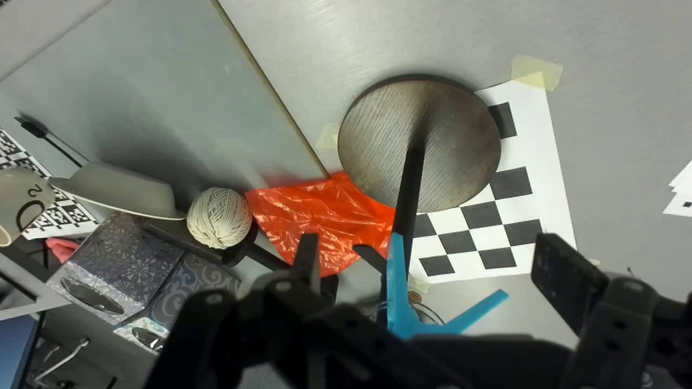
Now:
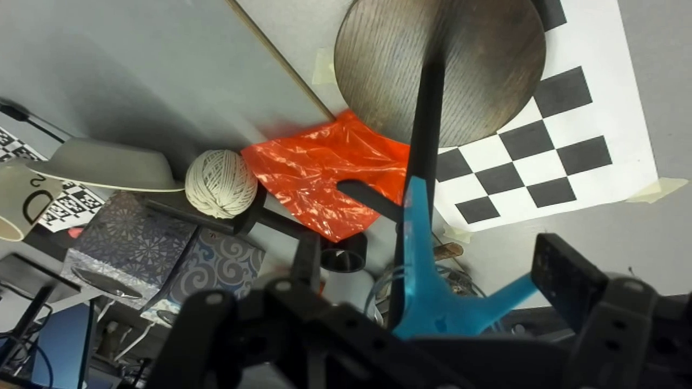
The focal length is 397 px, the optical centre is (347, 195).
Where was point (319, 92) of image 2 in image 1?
[320, 154]
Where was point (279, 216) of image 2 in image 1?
[266, 252]
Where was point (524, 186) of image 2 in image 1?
[476, 250]
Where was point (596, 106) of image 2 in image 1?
[535, 197]
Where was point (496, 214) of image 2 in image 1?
[452, 270]
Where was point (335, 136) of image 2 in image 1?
[328, 191]
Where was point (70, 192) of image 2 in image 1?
[61, 204]
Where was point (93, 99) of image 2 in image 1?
[116, 129]
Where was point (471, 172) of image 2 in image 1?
[435, 233]
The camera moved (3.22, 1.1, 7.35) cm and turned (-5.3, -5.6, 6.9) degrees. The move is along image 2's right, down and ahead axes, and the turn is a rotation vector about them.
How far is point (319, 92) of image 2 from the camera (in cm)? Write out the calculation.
Same point in image 1: (320, 154)
Lens distortion: small
Corrected for the turn = (320, 154) rotated by (5.3, 5.6, -6.9) degrees = (352, 118)
Shift in x = 352 - 319 = 33 px
Pixels from centre = 352 - 347 = 5 px
Depth = (focal length * move right - pixels from centre * move ahead) / shift = (397 * 3.22 - 5 * 7.35) / 33 = (1278.34 - 36.75) / 33 = 1241.59 / 33 = 37.6 cm
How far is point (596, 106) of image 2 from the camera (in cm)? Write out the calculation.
Same point in image 1: (535, 197)
Lens distortion: small
Corrected for the turn = (535, 197) rotated by (5.3, 5.6, -6.9) degrees = (583, 133)
Shift in y = 133 - 106 = 27 px
Pixels from centre = 133 - 195 = -62 px
Depth = (focal length * move down - pixels from centre * move ahead) / shift = (397 * 1.1 - (-62) * 7.35) / 27 = (436.7 - (-455.7)) / 27 = 892.4 / 27 = 33.1 cm
